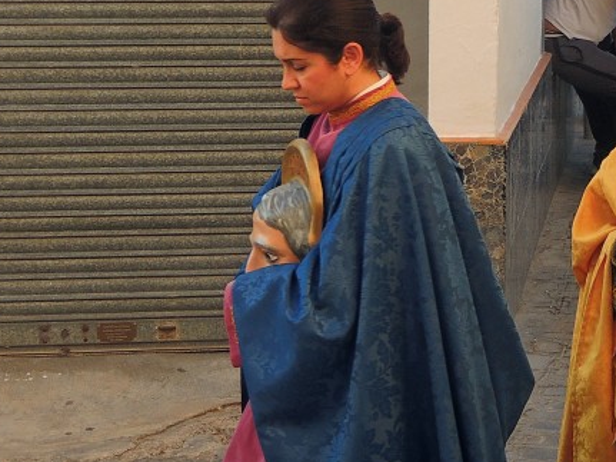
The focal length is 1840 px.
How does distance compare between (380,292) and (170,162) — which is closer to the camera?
(380,292)

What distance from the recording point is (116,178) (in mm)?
7708

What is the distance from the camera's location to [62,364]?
25.4 ft

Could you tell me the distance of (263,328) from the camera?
4146 mm

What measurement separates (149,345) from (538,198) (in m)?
3.01

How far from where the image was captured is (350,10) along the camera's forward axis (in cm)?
417

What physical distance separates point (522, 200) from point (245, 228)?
1633 millimetres

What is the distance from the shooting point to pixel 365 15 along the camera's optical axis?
13.8ft

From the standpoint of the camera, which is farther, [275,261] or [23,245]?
[23,245]

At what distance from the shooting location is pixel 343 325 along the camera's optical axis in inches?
160

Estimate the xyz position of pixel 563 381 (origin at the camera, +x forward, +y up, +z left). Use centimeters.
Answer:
(792, -64, -110)

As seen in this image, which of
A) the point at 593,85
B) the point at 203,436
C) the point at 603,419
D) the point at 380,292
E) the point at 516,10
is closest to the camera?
the point at 380,292

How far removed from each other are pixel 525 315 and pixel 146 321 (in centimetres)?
205

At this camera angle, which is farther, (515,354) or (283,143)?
(283,143)

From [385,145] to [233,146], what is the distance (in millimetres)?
3667

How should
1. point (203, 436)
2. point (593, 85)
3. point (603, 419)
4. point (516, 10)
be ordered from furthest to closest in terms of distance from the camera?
point (593, 85) > point (516, 10) > point (203, 436) > point (603, 419)

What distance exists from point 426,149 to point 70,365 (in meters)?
3.86

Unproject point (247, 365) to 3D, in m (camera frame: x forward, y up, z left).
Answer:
(4.18, -0.30, 0.14)

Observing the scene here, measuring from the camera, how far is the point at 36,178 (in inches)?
302

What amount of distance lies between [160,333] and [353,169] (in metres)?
3.81

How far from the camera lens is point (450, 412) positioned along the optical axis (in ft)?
13.4

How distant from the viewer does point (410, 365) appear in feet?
13.6

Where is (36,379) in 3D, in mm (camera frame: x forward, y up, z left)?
(7591, -605, 1107)
